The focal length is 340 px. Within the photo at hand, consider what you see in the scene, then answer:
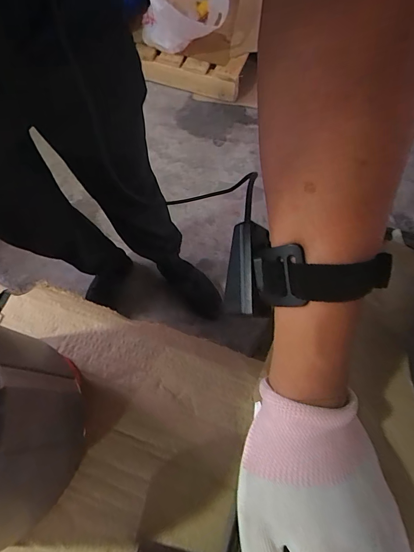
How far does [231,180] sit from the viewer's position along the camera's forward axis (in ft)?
4.33

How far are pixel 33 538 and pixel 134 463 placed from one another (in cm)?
9.1

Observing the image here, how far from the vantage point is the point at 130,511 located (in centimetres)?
27.3

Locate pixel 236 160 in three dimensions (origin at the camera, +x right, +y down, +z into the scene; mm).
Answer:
(118, -460, 1370)

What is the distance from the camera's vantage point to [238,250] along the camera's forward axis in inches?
10.21

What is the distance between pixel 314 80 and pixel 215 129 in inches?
53.52

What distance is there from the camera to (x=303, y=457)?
0.647ft

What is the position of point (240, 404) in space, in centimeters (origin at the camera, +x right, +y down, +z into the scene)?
(2.8, 11.0, 29.5)

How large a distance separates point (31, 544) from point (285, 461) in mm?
218

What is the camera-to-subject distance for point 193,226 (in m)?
1.28

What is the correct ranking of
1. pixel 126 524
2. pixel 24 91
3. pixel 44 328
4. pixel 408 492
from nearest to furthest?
pixel 408 492, pixel 126 524, pixel 44 328, pixel 24 91

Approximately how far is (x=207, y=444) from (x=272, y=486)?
0.330 feet

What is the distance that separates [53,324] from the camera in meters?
0.34

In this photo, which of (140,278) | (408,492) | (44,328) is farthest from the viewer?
(140,278)

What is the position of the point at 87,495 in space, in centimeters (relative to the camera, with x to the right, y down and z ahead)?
(-9.6, 17.7, 27.8)

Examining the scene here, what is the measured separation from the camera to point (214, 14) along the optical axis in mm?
1337

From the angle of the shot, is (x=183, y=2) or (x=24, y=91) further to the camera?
(x=183, y=2)

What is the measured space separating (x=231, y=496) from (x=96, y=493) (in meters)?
0.11

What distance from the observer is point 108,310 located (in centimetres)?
34.5

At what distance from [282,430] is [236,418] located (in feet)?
0.30

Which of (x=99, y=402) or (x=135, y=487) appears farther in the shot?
(x=99, y=402)

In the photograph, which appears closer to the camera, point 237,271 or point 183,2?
point 237,271

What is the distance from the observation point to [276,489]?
194mm
